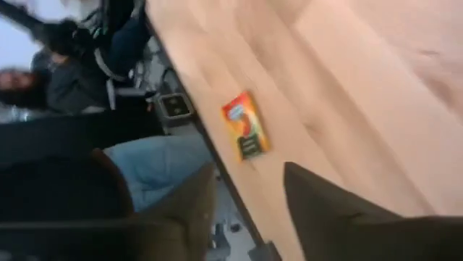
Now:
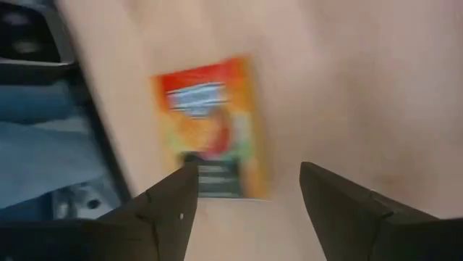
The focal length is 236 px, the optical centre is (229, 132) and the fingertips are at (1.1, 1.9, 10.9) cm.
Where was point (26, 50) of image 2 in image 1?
[177, 111]
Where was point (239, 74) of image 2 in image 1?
[247, 98]
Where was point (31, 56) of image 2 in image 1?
[179, 113]
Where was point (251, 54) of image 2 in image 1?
[250, 89]
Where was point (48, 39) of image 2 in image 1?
[184, 105]
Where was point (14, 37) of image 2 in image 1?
[173, 108]
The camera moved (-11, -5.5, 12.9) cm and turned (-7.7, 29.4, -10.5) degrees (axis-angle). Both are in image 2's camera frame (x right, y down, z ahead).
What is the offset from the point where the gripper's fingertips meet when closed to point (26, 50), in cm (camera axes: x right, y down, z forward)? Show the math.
Same point in image 1: (177, 111)
Lens distortion: small, but the shift is too small to rely on once the turn is undone
Depth ≈ 14.1 cm
Right of the camera ≈ -12.3 cm
Down from the camera ≈ -4.9 cm
From the fingertips = (right, down, depth) - fingertips = (-12.3, -4.9, 14.1) - (1.1, 1.9, 10.9) = (-13.4, -6.8, 3.2) cm
Between the fingers? no
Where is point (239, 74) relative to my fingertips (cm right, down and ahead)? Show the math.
Same point in image 1: (247, 98)
Lens distortion: small
Without the rotation = (247, 98) rotated by (7.7, -29.4, 10.5) degrees = (128, 52)
Disparity in x = 128 - 239 = -111 px
Pixels from centre = 128 - 229 = -101 px
Depth = (focal length · move right - pixels from centre · move ahead) / disparity = (236 · (-11) - (-101) · 12.9) / (-111) = (-2596 - (-1302.9)) / (-111) = -1293.1 / (-111) = 11.6 cm
Right of the camera = (x - centre x) · depth / focal length = (239 - 229) · 11.6 / 236 = 0.5 cm
Down from the camera = (y - centre y) · depth / focal length = (74 - 132) · 11.6 / 236 = -2.9 cm
From the fingertips = (right, down, depth) - fingertips = (0.5, -2.9, 11.6) - (1.1, 1.9, 10.9) = (-0.6, -4.8, 0.7) cm
Between the fingers? no
